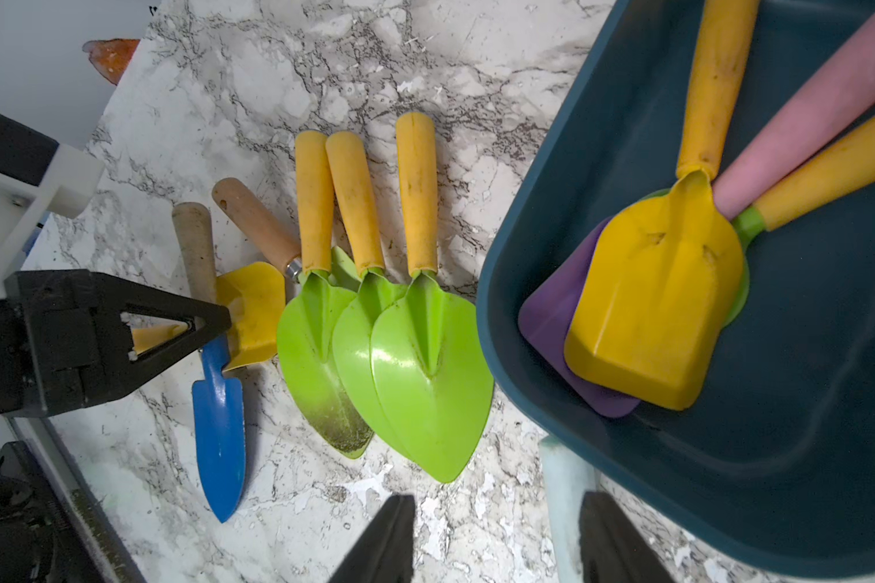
### In a list sorted by increasing x-coordinate, would an object exactly at the image centre come before or after the yellow handle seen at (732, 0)?
Before.

### Reading the image line by line, starting at the top like a page of text, which of the yellow shovel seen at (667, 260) or the yellow handle comes earlier?
The yellow handle.

### Were the dark teal storage box seen at (825, 459) exchanged with an item placed at the very middle of the picture, in which direction, right or left, would the dark teal storage box seen at (825, 459) be carried?
Left.

